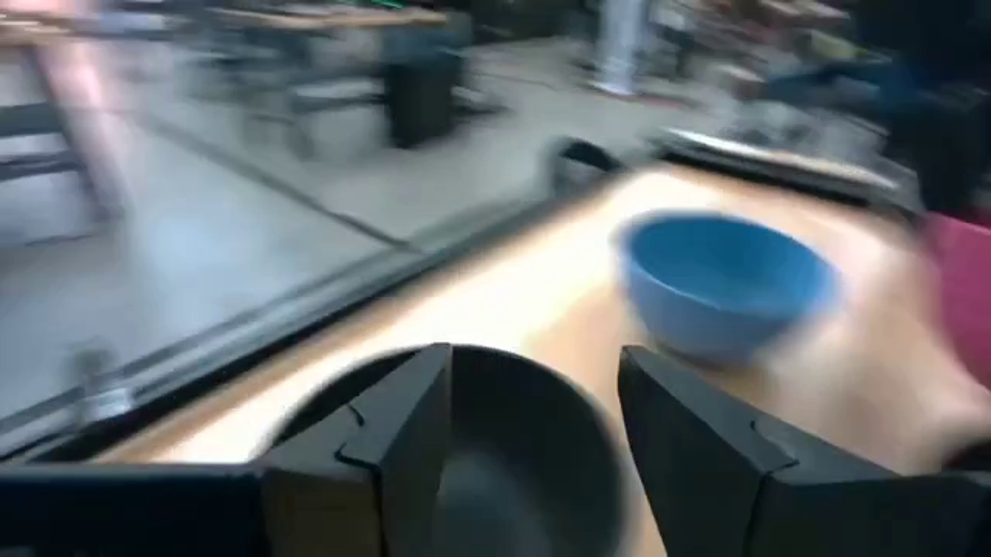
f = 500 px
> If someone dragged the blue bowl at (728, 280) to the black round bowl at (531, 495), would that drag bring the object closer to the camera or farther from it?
closer
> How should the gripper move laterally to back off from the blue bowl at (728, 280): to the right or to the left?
left
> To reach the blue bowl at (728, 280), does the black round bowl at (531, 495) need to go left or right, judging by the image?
right
